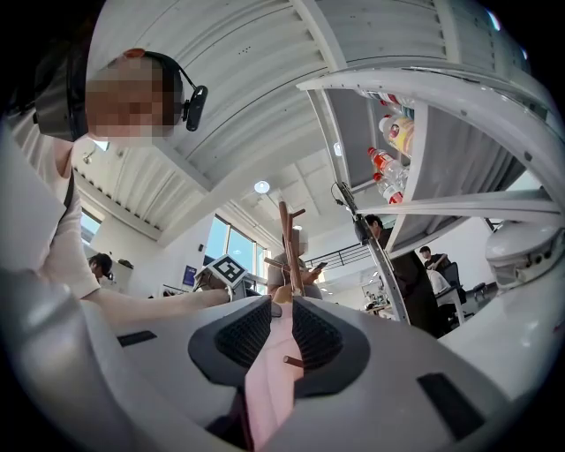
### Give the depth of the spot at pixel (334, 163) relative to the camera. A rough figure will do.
62cm

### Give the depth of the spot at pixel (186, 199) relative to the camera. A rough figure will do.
178cm

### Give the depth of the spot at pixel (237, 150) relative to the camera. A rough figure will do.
137cm

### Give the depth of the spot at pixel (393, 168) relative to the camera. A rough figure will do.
27cm

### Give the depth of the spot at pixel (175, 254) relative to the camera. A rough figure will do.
248cm

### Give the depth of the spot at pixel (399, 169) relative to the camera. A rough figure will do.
25cm

